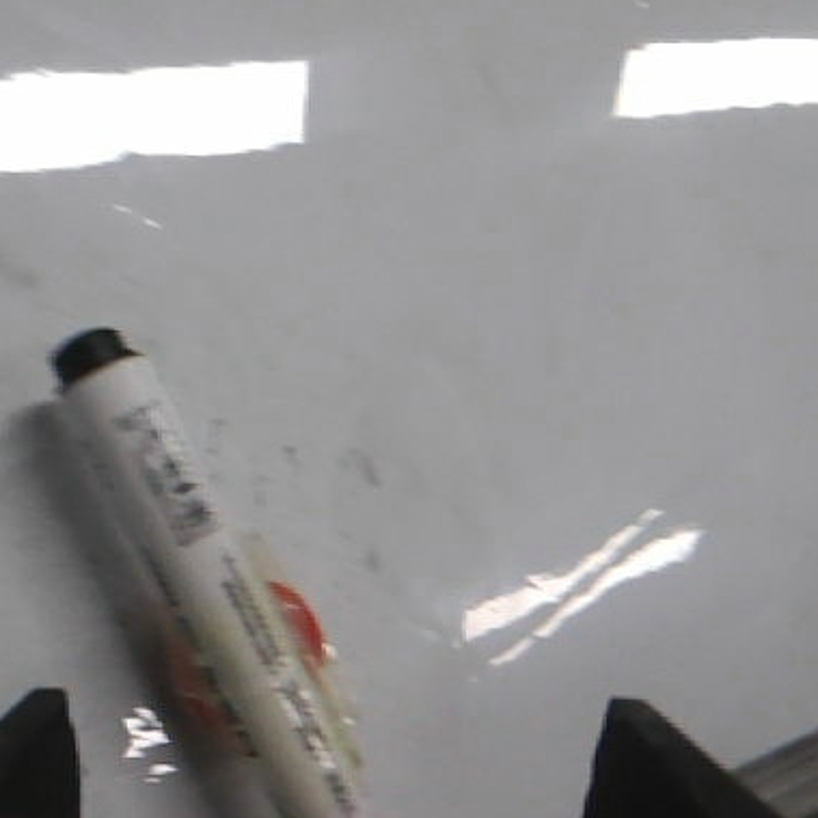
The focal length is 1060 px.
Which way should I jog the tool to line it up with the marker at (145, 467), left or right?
left
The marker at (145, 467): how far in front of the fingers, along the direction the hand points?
71 millimetres
